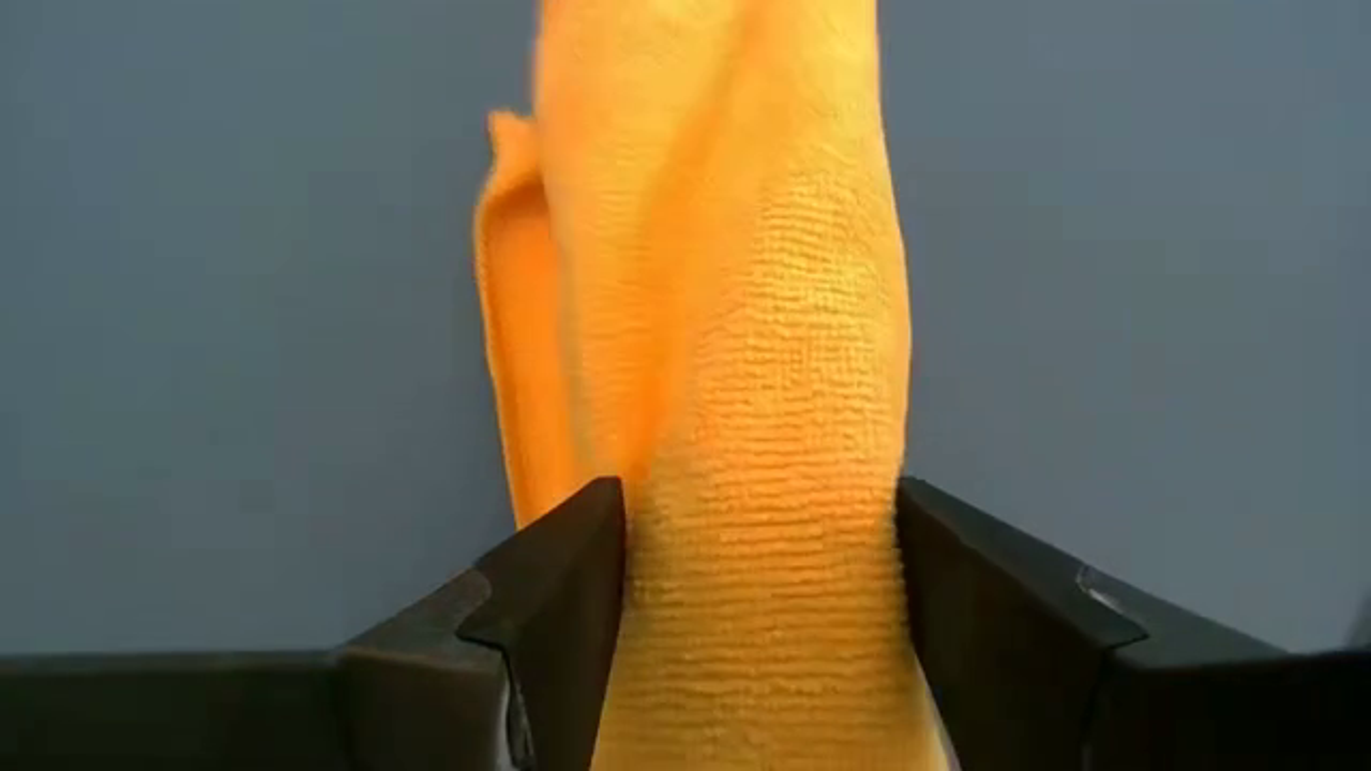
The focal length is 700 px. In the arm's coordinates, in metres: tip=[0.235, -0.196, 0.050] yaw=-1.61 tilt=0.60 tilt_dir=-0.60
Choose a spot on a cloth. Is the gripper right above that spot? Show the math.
Cloth: pixel (748, 322)
Spot straight below the gripper: (755, 513)
Gap right in the picture: about -0.005 m
Gap up in the picture: about 0.027 m
Picture right, in the arm's axes = (cos(yaw), sin(yaw)) = (cos(-1.61), sin(-1.61)) = (-0.039, -0.999)
Picture up, in the arm's axes = (-sin(yaw), cos(yaw)) = (0.999, -0.039)
Move = gap right * picture right + gap up * picture up = -0.005 * (-0.039, -0.999) + 0.027 * (0.999, -0.039) = (0.027, 0.004) m
Target = tip + move = (0.235, -0.196) + (0.027, 0.004) = (0.262, -0.192) m
Length of the move = sqrt(0.027^2 + 0.004^2) = 0.027 m
Lined up (within 0.02 m)? 0.027 >= 0.02, so no
